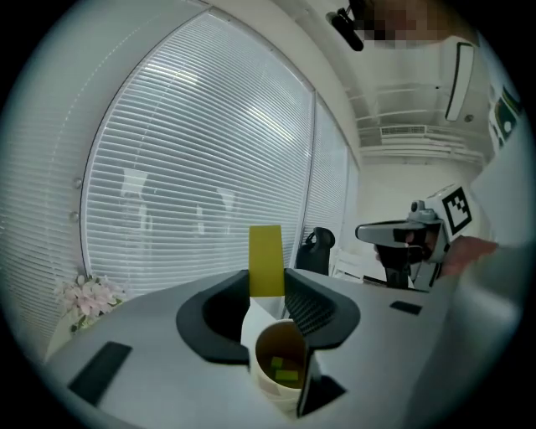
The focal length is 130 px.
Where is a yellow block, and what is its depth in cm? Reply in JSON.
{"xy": [266, 259], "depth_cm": 10.8}
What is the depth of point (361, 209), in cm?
252.2
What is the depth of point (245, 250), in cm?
59.2
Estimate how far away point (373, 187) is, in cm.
240.7
